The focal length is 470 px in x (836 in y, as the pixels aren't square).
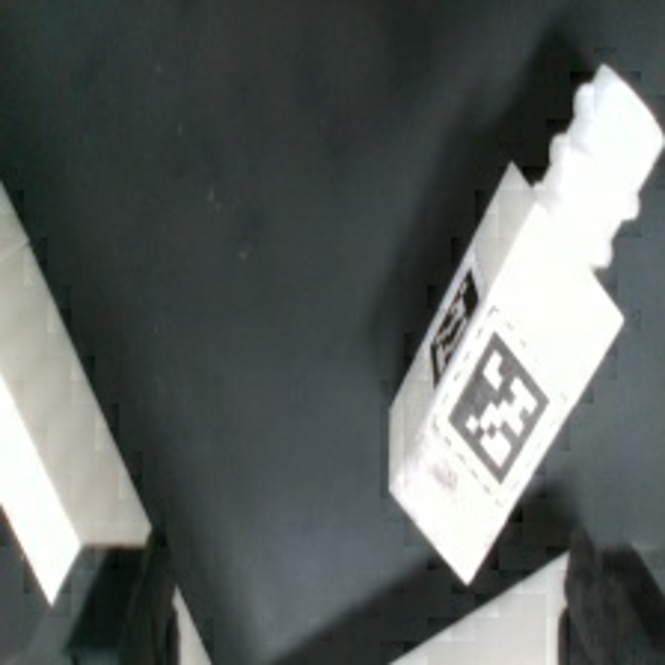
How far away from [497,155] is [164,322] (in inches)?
4.68

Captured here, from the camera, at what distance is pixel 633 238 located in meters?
0.15

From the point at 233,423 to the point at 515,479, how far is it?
0.327 feet

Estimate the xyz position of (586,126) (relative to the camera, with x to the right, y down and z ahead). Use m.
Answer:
(0.067, -0.030, 0.127)

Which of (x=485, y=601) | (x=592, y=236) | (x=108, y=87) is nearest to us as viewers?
(x=592, y=236)

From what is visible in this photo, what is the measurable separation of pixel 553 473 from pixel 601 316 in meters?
0.05

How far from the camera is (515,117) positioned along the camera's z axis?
14.5 cm

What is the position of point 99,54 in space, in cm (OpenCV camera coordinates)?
(-7.7, -5.0, 15.3)

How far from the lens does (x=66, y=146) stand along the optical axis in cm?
16.1

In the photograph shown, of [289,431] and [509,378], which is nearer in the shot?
[509,378]

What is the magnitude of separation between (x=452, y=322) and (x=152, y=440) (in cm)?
11.6

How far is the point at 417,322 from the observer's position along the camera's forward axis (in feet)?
0.53

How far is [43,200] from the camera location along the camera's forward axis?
0.17m

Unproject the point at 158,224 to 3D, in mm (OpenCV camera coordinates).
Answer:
(-62, -20, 163)

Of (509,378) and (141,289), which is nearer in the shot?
(509,378)

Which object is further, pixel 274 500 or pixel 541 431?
pixel 274 500

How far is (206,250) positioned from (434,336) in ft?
0.26

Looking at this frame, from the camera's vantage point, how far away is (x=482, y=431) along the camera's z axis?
0.14 metres

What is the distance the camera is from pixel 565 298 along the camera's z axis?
0.409 feet

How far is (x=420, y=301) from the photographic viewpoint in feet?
0.52

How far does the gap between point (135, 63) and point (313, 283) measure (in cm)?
7.0

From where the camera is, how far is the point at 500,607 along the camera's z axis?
0.584 feet

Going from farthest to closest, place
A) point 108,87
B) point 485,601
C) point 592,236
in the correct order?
point 485,601 > point 108,87 > point 592,236
